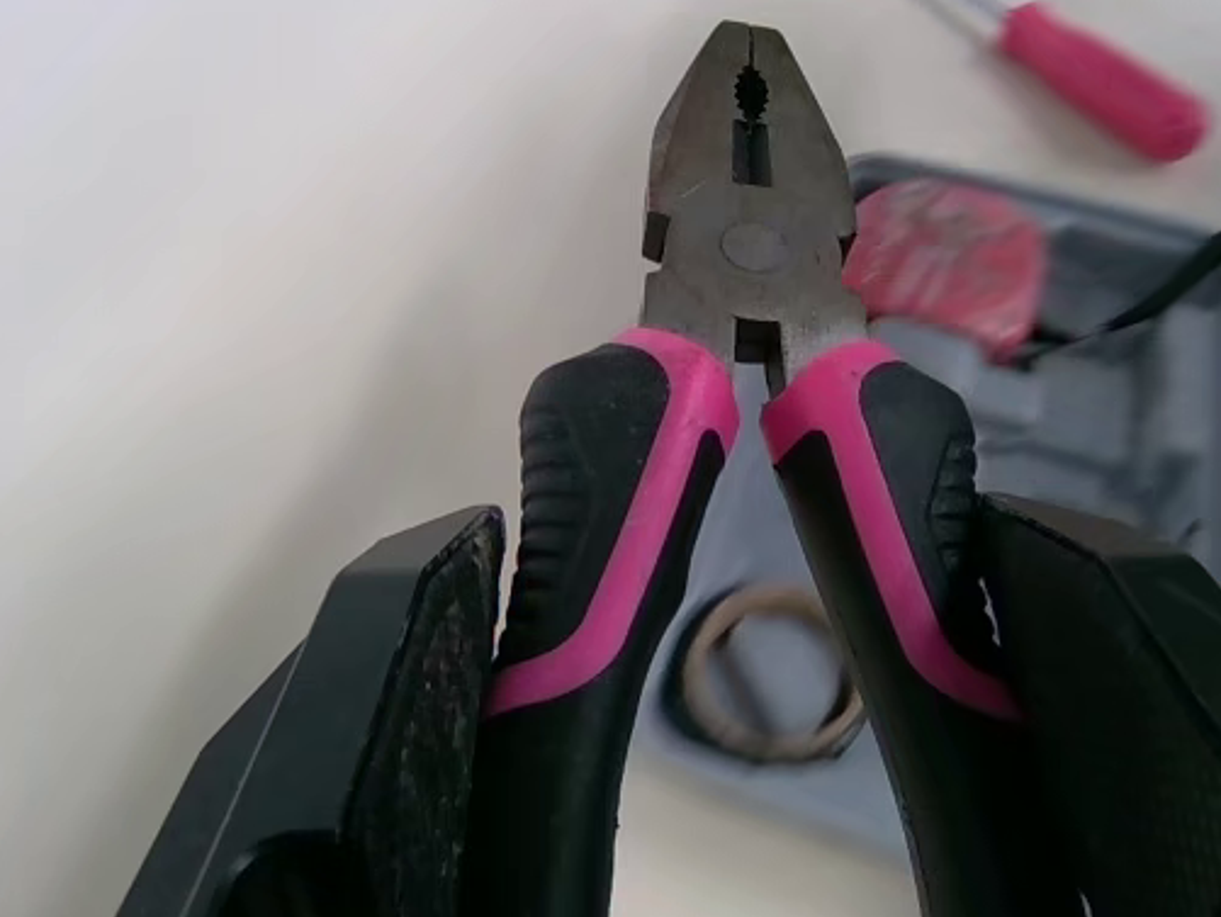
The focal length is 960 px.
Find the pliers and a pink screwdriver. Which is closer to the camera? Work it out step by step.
Pliers: pixel (628, 422), depth ≈ 9.4 cm
Pink screwdriver: pixel (1158, 117), depth ≈ 30.9 cm
Compare the depths: 9.4 < 30.9
Closer: pliers
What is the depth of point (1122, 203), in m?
0.301
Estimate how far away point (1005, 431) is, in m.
0.243
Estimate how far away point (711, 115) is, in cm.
13.8
